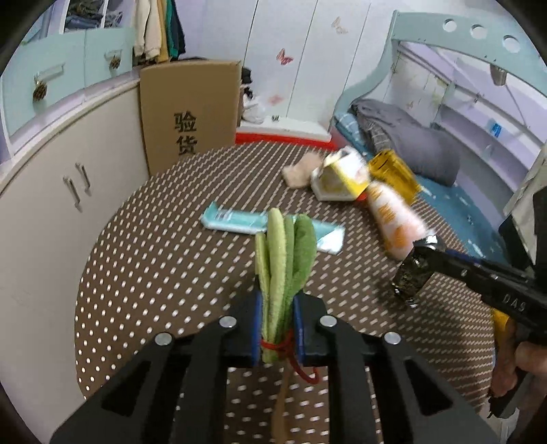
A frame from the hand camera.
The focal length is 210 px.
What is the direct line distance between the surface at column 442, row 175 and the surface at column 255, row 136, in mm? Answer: Approx. 1377 millimetres.
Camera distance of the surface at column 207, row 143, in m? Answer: Approx. 0.884 metres.
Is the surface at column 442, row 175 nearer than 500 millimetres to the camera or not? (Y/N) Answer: N.
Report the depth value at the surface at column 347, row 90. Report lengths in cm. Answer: Approx. 133.5 centimetres.
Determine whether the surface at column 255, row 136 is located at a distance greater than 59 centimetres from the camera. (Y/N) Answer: Y.
